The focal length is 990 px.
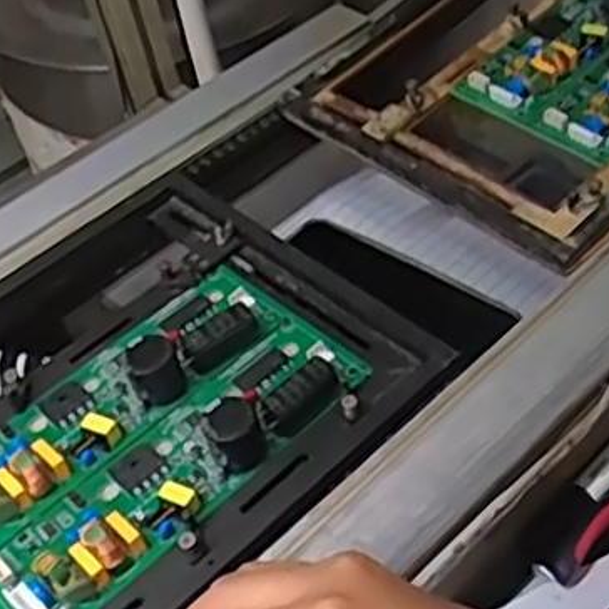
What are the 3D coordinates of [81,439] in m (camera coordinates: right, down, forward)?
(-0.102, 0.062, 0.461)

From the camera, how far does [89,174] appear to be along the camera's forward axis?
0.623m

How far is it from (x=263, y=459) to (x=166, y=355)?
0.219ft

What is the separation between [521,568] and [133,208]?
0.299 metres

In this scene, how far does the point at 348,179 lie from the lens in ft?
2.434

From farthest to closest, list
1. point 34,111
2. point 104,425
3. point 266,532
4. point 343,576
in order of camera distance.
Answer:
point 34,111 > point 104,425 > point 266,532 > point 343,576

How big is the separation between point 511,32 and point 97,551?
0.430 metres

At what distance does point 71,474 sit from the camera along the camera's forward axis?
45.8 cm

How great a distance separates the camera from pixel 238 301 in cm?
49.7

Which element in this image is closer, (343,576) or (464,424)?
(343,576)

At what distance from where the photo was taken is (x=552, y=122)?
58.7 cm

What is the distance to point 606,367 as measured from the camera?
1.490 feet

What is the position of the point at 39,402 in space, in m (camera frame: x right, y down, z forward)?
(-0.128, 0.048, 0.489)

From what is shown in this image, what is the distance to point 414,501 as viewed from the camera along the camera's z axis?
1.335ft

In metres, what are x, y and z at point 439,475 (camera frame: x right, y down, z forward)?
(0.057, 0.072, 0.414)

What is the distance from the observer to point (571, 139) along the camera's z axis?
0.575 m

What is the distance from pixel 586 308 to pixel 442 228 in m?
0.228

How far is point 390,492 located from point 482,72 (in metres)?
0.316

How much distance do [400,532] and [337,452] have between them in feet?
0.189

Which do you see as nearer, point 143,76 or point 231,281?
point 231,281

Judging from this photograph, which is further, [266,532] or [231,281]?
[231,281]

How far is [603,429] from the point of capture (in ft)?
1.498

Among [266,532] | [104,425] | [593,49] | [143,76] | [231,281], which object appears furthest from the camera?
[143,76]
